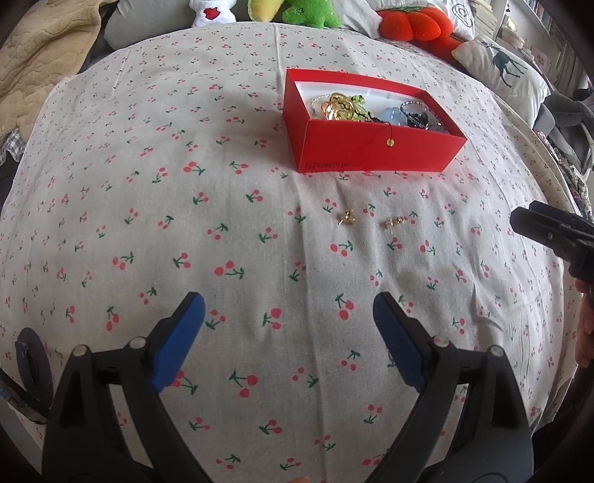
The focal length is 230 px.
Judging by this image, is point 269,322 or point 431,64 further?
point 431,64

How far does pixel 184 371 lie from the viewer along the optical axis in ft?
0.339

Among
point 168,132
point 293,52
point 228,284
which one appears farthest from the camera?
point 293,52

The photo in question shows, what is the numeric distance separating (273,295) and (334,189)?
0.100 m

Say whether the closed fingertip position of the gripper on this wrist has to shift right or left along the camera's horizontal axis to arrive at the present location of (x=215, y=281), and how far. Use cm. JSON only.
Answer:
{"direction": "left", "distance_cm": 4.4}

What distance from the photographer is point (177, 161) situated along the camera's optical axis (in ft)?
0.559

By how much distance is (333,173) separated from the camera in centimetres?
19.2

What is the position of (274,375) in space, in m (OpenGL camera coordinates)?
(-0.007, -0.077, -0.108)

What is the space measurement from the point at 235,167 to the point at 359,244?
0.112 m

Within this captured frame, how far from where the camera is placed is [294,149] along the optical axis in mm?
189

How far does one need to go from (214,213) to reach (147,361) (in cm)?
11.2

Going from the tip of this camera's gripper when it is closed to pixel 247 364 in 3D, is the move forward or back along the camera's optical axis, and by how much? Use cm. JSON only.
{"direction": "back", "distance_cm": 2.1}

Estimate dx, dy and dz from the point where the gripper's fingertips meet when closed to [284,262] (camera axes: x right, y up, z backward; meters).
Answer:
(-0.001, 0.016, -0.015)

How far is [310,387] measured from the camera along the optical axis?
105mm

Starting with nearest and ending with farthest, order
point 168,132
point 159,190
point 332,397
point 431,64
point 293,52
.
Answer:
point 332,397 → point 159,190 → point 168,132 → point 293,52 → point 431,64

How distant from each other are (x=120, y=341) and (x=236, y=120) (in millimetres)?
214

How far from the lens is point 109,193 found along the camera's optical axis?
6.02 inches

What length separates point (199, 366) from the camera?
10.6 cm

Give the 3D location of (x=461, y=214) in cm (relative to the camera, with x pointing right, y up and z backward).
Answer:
(17.5, 2.0, -18.0)

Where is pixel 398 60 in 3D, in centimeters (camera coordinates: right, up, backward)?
(23.3, 36.3, -33.1)

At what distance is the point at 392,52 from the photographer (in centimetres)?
33.5

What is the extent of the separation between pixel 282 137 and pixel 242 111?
0.056 m

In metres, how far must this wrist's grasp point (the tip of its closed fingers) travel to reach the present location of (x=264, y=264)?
0.024

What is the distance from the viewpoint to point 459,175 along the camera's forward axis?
0.697ft

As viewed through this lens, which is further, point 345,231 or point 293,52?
point 293,52

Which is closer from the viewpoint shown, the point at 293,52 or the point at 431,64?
the point at 293,52

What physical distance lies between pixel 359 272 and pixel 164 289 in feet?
0.422
